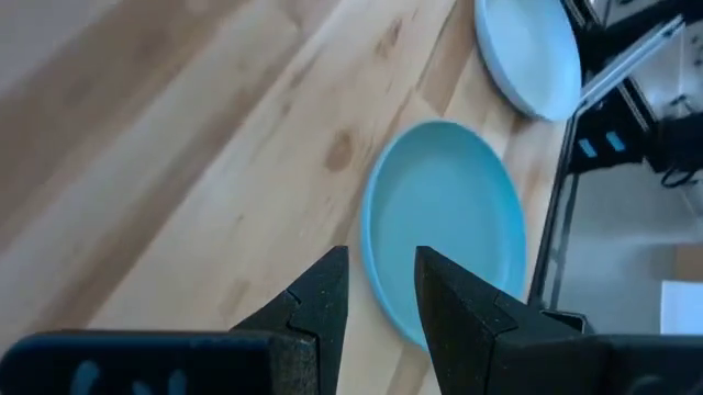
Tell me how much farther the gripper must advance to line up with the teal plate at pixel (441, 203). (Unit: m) 0.192 m more.
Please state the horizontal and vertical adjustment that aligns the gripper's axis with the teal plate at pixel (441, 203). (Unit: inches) You'd move 2.5 in to the right and 2.0 in down.
